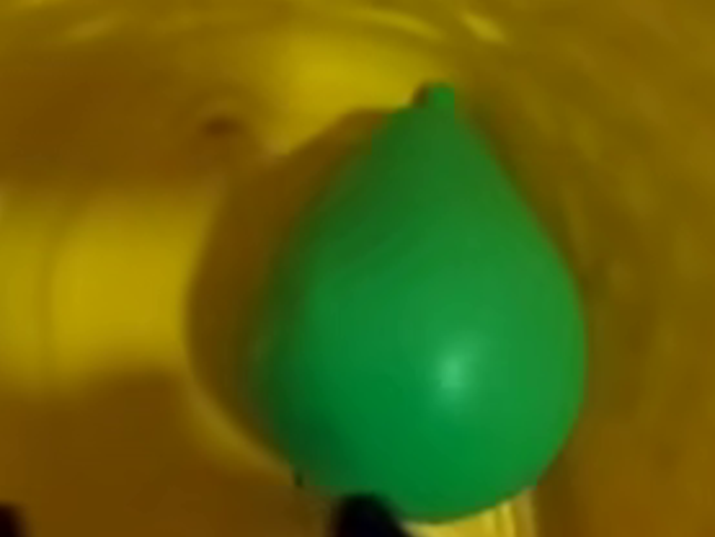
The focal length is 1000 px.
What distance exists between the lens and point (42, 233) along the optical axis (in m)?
0.223

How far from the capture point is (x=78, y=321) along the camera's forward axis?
0.224 meters

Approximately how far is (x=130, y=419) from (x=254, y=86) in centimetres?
8.1

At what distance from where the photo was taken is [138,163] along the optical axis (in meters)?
0.225

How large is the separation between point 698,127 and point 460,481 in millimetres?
74

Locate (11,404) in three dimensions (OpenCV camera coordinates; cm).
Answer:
(-7.9, 3.1, 21.8)

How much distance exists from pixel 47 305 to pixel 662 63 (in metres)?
0.144

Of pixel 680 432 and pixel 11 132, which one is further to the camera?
pixel 11 132

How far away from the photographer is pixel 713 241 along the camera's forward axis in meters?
0.167

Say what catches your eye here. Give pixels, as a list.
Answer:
- green pear [414,318]

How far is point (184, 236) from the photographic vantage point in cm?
22.9

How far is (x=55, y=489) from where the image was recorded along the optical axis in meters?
0.220

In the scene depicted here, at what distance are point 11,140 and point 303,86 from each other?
0.218 ft

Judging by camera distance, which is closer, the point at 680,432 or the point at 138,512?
the point at 680,432

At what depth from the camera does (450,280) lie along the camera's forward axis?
0.174 m

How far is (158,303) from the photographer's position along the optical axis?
22.7 centimetres

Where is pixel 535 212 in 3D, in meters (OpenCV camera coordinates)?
(0.036, -0.011, 0.201)
